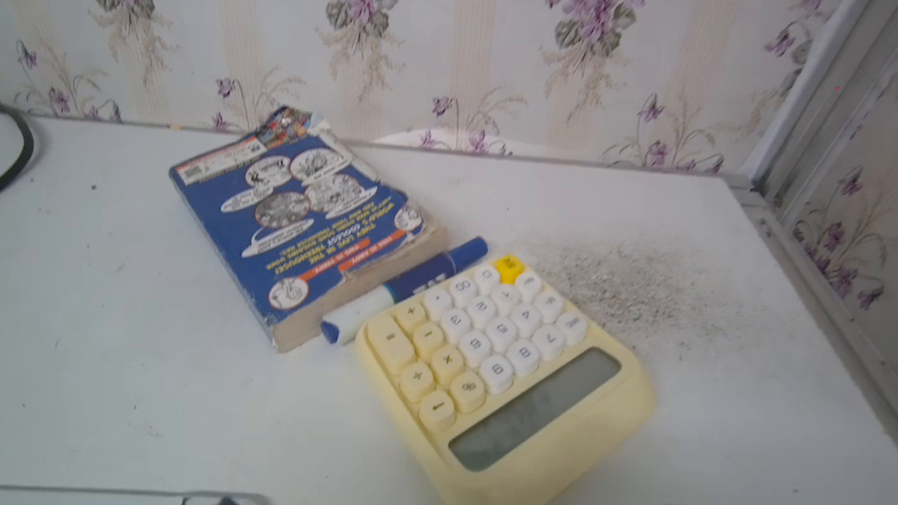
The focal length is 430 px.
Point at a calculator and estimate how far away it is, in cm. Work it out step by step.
Pixel: (509, 393)
Edges: (443, 281), (573, 481)
Span in pixels = √((573 − 443)² + (481 − 281)²) = 239 px
True span ≈ 12.7 cm
Distance from the camera = focal length × true span ÷ span in pixels = 430 × 12.7 ÷ 239 = 22.8 cm
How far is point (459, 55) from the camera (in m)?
0.44
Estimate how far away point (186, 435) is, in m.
0.22
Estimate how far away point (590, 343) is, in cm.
24.4
